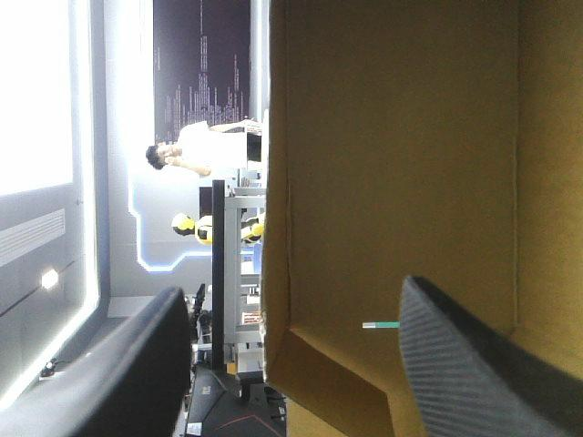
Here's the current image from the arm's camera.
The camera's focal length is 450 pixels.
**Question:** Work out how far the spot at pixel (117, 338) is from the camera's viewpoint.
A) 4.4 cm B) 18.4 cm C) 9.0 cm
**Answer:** C

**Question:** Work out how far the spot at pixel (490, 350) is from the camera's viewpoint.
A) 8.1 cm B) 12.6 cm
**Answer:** A

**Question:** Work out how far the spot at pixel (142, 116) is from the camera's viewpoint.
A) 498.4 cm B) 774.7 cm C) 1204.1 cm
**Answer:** A

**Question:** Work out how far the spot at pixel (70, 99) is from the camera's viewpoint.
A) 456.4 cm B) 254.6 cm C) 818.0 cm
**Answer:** A

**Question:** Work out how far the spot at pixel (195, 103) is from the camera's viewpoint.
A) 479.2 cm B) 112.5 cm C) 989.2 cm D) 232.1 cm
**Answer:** A

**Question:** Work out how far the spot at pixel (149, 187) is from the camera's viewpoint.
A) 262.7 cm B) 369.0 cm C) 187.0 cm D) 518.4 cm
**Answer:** D

